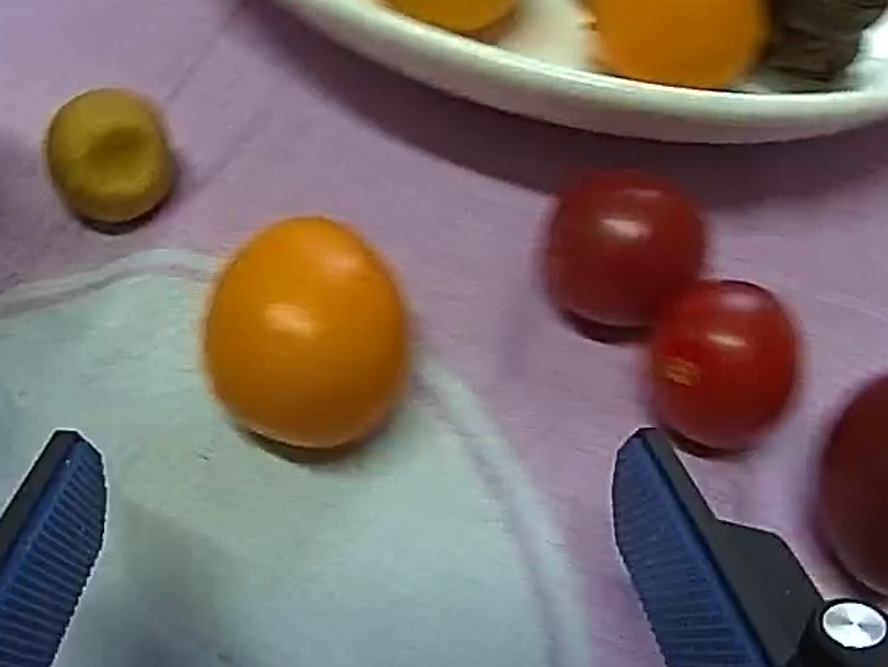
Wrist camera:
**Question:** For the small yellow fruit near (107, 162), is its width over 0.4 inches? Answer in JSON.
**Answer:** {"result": true}

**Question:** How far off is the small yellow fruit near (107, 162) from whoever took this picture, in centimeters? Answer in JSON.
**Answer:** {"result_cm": 17.5}

